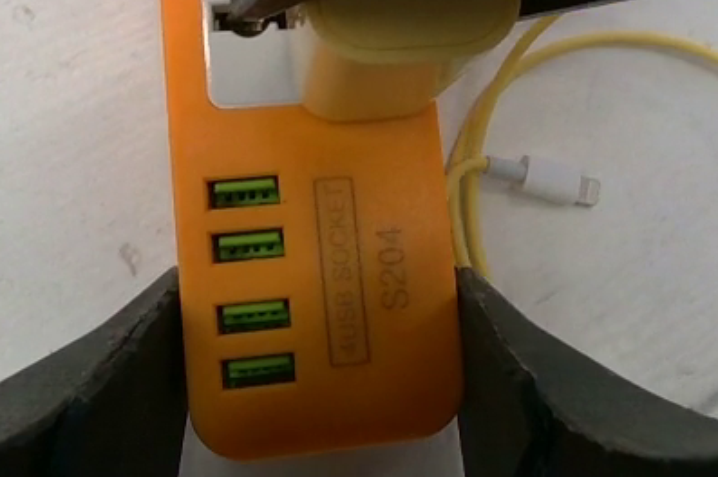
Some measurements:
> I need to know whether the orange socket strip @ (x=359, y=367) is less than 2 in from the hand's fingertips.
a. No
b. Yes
b.
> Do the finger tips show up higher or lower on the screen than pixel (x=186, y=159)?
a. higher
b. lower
b.
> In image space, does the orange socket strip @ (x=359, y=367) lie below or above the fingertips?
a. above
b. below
b.
